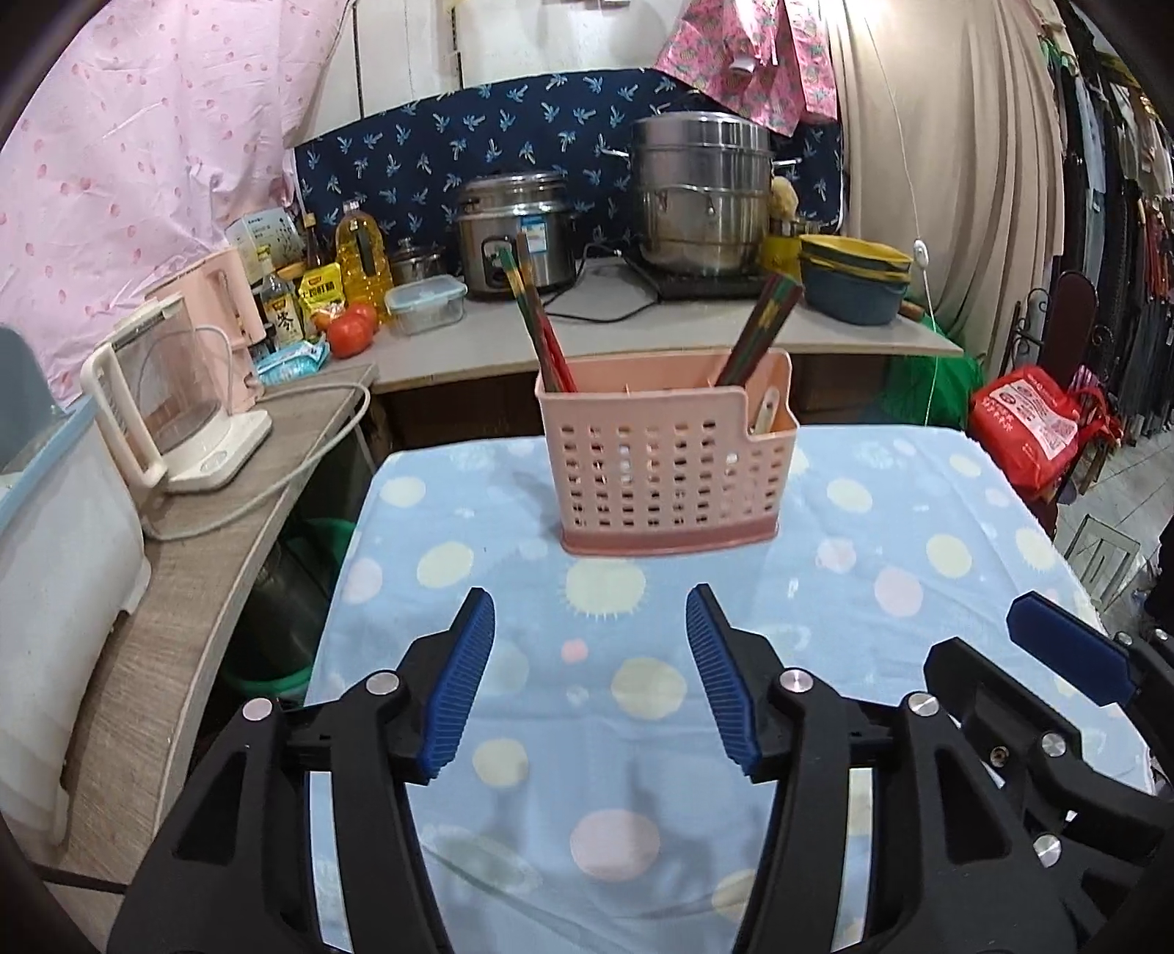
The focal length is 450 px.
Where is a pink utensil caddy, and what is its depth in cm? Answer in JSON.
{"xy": [665, 470], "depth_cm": 31.8}
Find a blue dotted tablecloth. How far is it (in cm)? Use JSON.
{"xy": [844, 514], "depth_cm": 37.6}
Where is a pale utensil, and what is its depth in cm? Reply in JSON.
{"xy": [767, 408], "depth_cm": 34.9}
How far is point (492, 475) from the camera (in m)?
0.47
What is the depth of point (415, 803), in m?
0.21
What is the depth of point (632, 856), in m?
0.18
